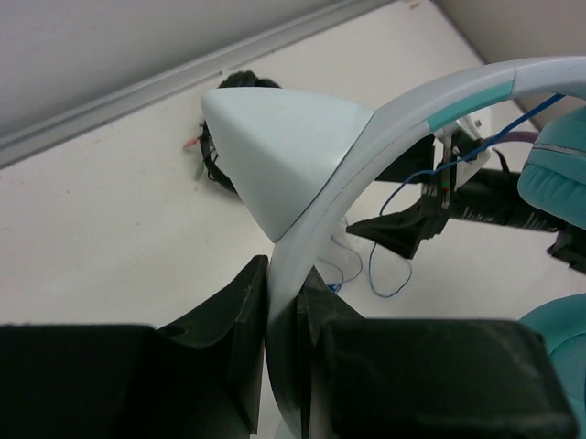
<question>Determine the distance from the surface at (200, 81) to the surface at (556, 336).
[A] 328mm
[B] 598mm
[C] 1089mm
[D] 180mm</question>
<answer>B</answer>
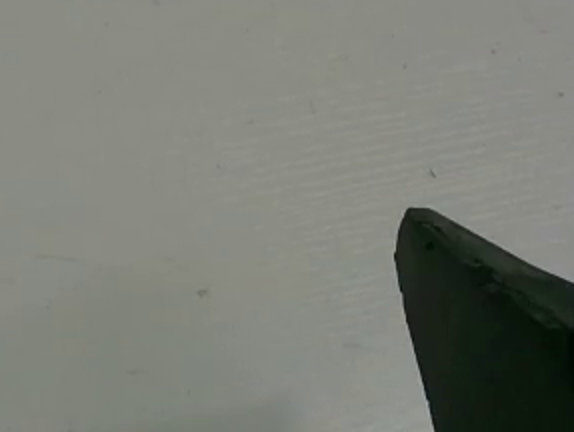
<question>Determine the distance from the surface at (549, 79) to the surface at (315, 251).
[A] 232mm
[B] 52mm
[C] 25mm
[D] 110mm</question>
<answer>D</answer>
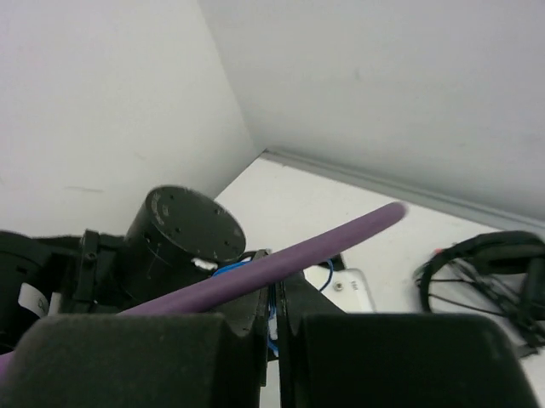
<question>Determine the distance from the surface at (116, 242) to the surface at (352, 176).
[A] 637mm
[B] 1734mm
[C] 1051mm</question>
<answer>A</answer>
